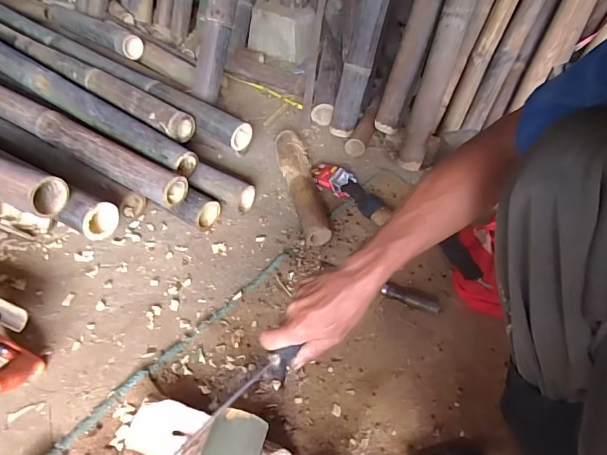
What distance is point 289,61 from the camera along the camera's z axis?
53.57 inches

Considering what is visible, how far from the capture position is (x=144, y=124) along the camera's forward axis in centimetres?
88.8

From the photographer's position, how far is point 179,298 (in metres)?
0.718

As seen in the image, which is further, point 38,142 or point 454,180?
point 38,142

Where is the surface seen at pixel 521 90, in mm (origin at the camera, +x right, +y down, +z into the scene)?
(562, -353, 1033)

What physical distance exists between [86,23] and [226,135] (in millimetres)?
885

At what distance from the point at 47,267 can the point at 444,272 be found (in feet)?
2.514

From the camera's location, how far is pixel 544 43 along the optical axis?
1021 mm

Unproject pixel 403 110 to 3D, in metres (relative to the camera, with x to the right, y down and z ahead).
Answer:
(0.254, -0.296, 1.013)

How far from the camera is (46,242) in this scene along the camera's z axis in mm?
774

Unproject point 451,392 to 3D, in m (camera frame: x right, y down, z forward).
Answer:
(0.235, 0.262, 0.633)

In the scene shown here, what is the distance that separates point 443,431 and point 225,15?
991mm

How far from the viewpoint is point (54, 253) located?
761 mm

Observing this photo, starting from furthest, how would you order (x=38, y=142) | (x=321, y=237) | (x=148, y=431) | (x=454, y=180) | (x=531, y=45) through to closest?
1. (x=531, y=45)
2. (x=38, y=142)
3. (x=321, y=237)
4. (x=148, y=431)
5. (x=454, y=180)

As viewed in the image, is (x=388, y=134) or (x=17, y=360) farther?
(x=388, y=134)

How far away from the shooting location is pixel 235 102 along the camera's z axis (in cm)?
122.3

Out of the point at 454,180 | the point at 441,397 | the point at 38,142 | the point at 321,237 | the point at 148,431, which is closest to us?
the point at 454,180

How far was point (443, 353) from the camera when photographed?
681 millimetres

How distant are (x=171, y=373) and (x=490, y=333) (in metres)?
0.546

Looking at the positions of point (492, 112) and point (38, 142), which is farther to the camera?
point (492, 112)

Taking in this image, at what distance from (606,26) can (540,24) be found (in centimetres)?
14.4

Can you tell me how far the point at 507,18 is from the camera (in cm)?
102.4

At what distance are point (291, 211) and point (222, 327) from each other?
321 mm
